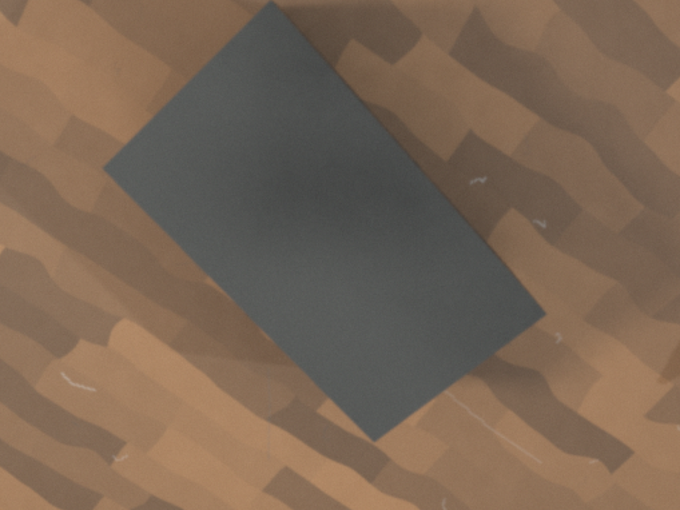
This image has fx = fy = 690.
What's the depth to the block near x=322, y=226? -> That's 0.17 meters.
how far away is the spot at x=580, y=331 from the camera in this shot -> Its depth is about 0.22 meters.
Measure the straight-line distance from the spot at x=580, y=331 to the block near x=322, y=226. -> approx 0.10 meters
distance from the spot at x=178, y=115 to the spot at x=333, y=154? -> approx 0.04 meters
